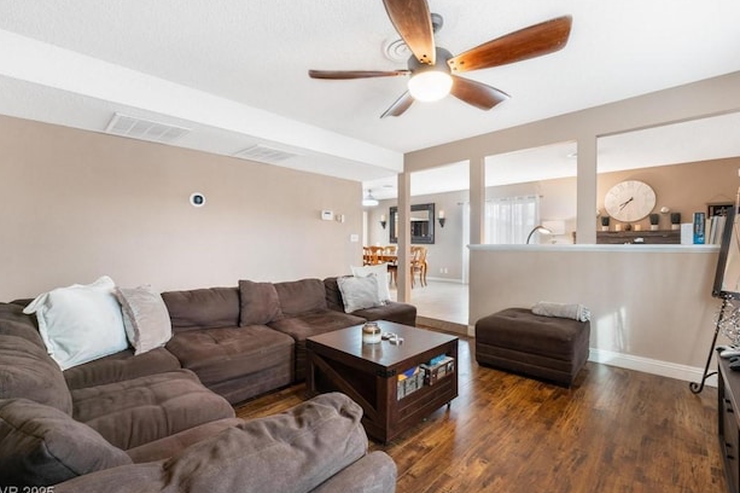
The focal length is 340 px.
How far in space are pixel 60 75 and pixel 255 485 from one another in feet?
9.83

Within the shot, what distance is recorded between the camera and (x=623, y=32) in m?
2.10

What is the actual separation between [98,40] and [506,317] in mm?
3724

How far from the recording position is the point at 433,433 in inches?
80.3

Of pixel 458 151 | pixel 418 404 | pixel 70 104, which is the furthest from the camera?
pixel 458 151

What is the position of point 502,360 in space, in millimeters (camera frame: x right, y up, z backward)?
(1159, -996, -2912)

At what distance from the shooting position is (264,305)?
303 centimetres

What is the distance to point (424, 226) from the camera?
926cm

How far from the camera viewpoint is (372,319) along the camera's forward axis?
131 inches

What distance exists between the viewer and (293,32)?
2.14 meters

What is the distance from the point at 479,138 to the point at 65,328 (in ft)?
13.5

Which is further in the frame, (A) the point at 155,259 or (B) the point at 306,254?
(B) the point at 306,254

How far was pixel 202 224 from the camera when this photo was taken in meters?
3.89

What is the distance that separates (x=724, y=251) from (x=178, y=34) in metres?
4.12

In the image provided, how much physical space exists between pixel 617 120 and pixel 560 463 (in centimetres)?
295

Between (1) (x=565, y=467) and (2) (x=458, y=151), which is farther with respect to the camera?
(2) (x=458, y=151)

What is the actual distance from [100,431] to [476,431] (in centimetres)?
189

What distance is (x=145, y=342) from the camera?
2.20 m

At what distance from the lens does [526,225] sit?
7244 mm

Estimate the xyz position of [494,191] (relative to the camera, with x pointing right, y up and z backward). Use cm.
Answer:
(291, 128, -786)

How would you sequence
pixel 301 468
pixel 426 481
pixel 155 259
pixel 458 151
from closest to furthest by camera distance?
1. pixel 301 468
2. pixel 426 481
3. pixel 155 259
4. pixel 458 151

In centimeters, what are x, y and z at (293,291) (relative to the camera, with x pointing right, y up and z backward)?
(-77, -46, -342)

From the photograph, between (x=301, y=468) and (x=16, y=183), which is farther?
(x=16, y=183)
